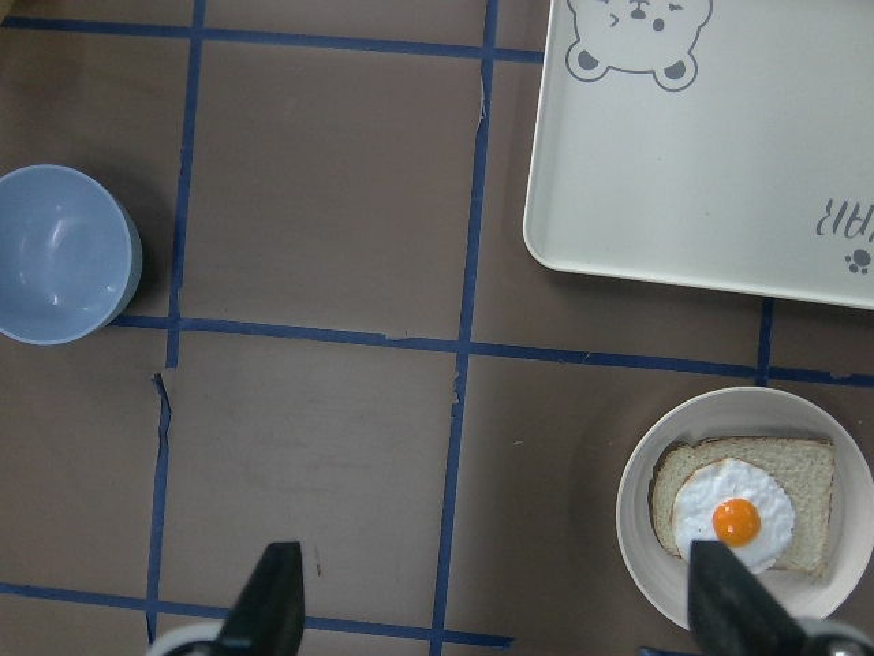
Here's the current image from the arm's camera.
For the fried egg near (729, 502) to be kept by the crop, which half of the frame should be trimmed off, left or right? -> Left.
If this image were displayed normally, would the part of the plate near (735, 410) show up on the right or left half? -> Right.
Would pulling the fried egg near (729, 502) to the left bring it closer to the centre of the photo? -> Yes.
